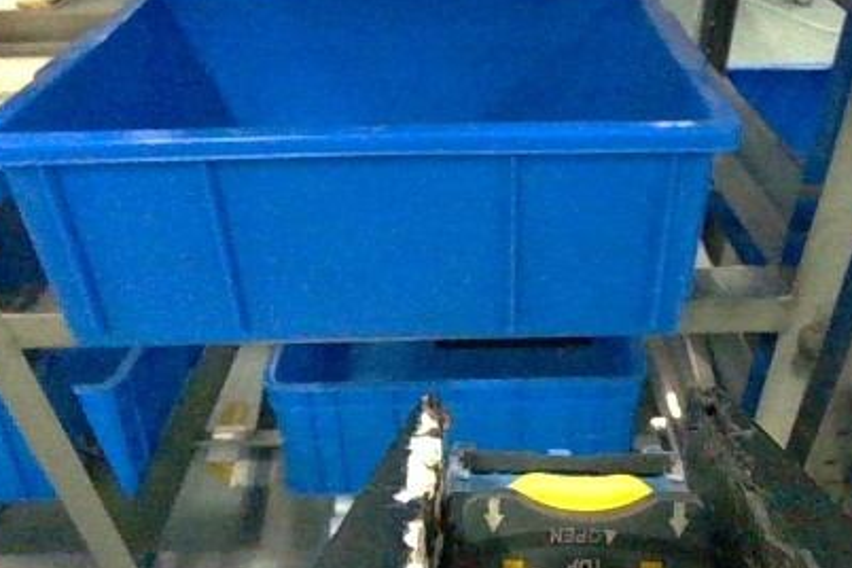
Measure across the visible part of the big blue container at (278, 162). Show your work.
Actual size: about 42.5 cm
Edge pixels: (3, 168), (715, 153)
Size in the image = sqrt((715 - 3)^2 + (168 - 153)^2) = 712 px
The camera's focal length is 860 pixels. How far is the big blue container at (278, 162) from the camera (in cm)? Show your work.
Distance from the camera = focal length * actual size / size in the image = 860 * 42.5 / 712 = 51.3 cm
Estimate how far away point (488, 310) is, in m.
0.56
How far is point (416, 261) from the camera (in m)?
0.54
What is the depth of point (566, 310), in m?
0.56
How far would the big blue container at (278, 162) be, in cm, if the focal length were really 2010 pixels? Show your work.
Distance from the camera = focal length * actual size / size in the image = 2010 * 42.5 / 712 = 120.0 cm
